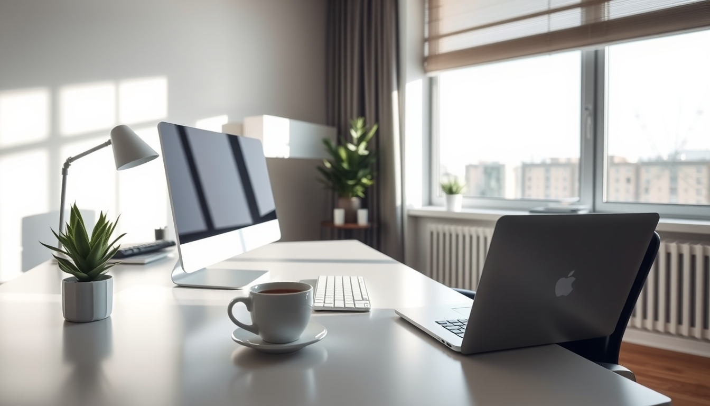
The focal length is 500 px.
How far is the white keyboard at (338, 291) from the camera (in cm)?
113.5
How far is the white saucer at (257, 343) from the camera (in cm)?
79.5
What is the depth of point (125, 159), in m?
1.293
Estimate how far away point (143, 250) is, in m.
1.709
